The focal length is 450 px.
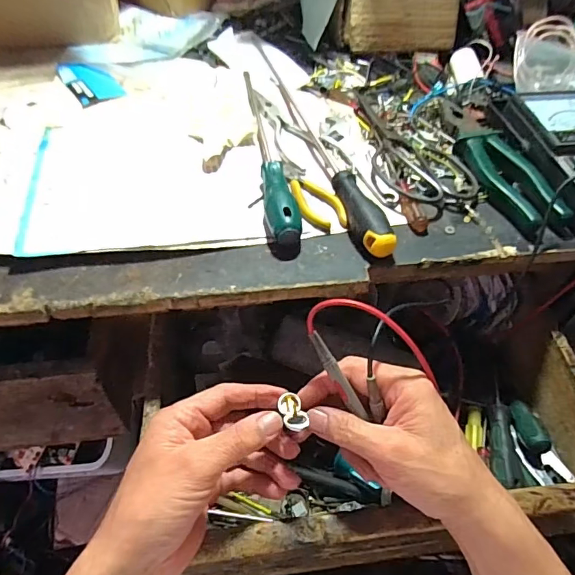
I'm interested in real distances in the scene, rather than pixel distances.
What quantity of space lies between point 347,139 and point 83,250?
0.285 metres

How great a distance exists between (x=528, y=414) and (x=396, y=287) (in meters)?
0.188

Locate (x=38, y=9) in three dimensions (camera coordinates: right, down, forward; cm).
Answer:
(-30.3, -33.9, 55.1)

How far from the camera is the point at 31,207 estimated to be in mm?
388

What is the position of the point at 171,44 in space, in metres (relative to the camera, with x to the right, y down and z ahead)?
(-0.150, -0.314, 0.583)

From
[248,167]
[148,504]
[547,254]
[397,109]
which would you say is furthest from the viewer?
[397,109]

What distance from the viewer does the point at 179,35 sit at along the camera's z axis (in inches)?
23.51

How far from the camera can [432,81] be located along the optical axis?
0.535 m

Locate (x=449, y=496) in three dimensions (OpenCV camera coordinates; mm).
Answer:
(99, 127, 277)

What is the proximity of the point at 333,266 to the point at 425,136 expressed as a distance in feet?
0.744

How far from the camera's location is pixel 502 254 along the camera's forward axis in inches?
15.37

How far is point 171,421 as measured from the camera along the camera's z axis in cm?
30.8

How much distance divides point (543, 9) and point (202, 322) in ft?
1.976

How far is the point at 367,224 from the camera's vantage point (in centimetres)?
37.3

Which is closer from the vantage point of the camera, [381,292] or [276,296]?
[276,296]

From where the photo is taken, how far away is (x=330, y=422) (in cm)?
31.4

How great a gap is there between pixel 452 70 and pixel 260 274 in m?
0.399

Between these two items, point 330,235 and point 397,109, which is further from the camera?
point 397,109

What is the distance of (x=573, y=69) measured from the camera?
1.741ft

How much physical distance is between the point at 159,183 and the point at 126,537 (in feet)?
0.948

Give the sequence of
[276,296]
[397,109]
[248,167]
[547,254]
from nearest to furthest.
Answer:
1. [276,296]
2. [547,254]
3. [248,167]
4. [397,109]

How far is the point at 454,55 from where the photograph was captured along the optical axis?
56.3cm
